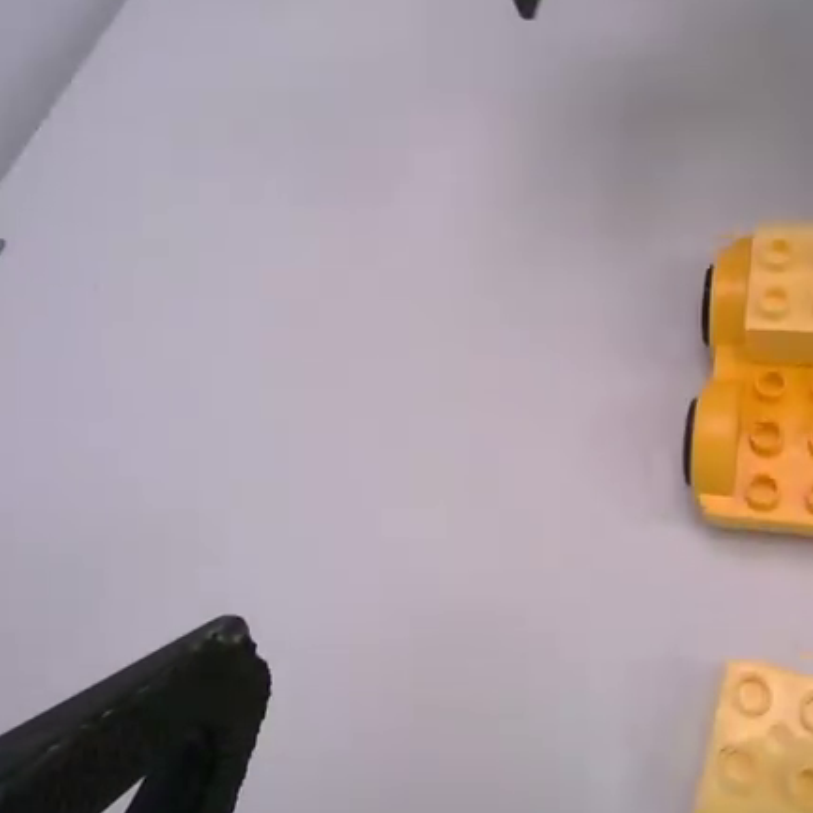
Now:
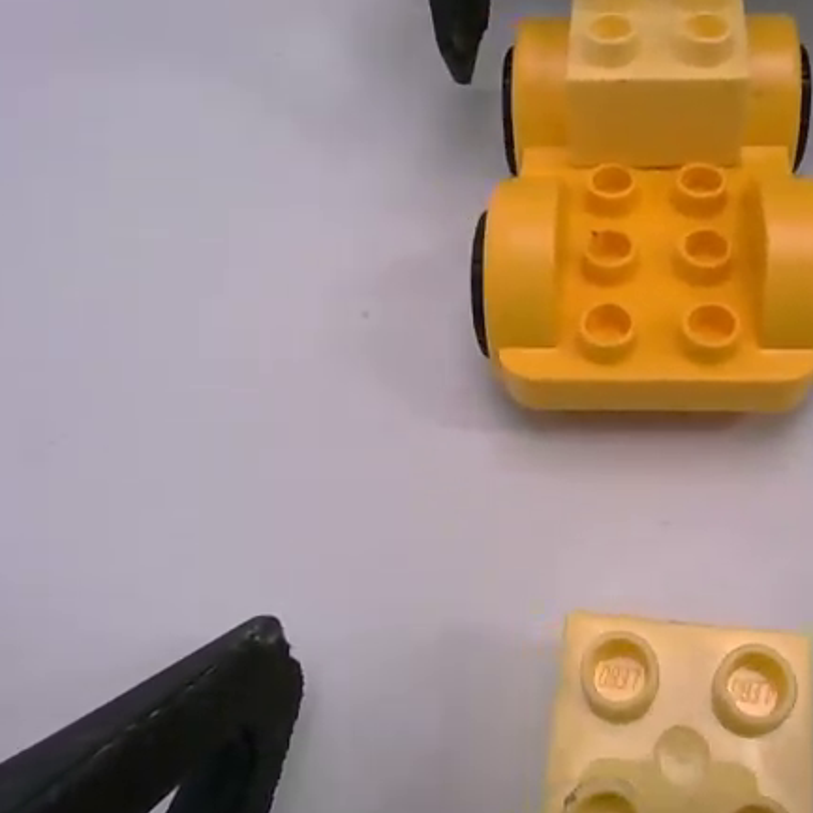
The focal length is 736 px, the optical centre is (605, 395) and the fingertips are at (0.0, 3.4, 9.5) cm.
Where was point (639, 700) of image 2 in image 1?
[760, 708]
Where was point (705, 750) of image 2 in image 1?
[790, 738]
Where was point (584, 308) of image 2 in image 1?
[750, 474]
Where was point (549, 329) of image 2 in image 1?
[728, 485]
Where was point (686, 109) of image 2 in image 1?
out of view
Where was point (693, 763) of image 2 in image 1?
[784, 743]
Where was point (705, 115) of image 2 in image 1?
out of view
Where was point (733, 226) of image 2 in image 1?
out of view
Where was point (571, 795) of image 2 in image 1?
[723, 748]
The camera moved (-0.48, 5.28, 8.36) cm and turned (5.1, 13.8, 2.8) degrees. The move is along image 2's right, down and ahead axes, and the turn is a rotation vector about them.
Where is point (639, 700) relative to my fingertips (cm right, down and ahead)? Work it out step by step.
In image 1: (760, 708)
Lens distortion: small
Corrected for the turn = (760, 708) rotated by (-5.1, -13.8, -2.8) degrees = (600, 776)
Parallax in y = 776 − 700 = 76 px
Pixels from centre = 776 − 395 = 381 px
Depth = (focal length × move down − pixels from centre × move ahead) / parallax = (736 × 5.28 − 381 × 8.36) / 76 = (3886.08 − 3185.16) / 76 = 700.92 / 76 = 9.2 cm
Right of the camera = (x − centre x) × depth / focal length = (639 − 605) × 9.2 / 736 = 0.4 cm
Down from the camera = (y − centre y) × depth / focal length = (700 − 395) × 9.2 / 736 = 3.8 cm
Offset = (right, down, depth) − fingertips = (0.4, 3.8, 9.2) − (0.0, 3.4, 9.5) = (0.4, 0.4, -0.3) cm
Between the fingers? yes
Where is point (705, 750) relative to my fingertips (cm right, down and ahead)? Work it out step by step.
In image 1: (790, 738)
Lens distortion: small
Corrected for the turn = (790, 738) rotated by (-5.1, -13.8, -2.8) degrees = (631, 803)
Parallax in x = 631 − 705 = -74 px
Pixels from centre = 631 − 605 = 26 px
Depth = (focal length × move right − pixels from centre × move ahead) / parallax = (736 × (-0.48) − 26 × 8.36) / (-74) = (-353.28 − 217.36) / (-74) = -570.64 / (-74) = 7.7 cm
Right of the camera = (x − centre x) × depth / focal length = (705 − 605) × 7.7 / 736 = 1.0 cm
Down from the camera = (y − centre y) × depth / focal length = (750 − 395) × 7.7 / 736 = 3.7 cm
Offset = (right, down, depth) − fingertips = (1.0, 3.7, 7.7) − (0.0, 3.4, 9.5) = (1.0, 0.3, -1.8) cm
Between the fingers? yes
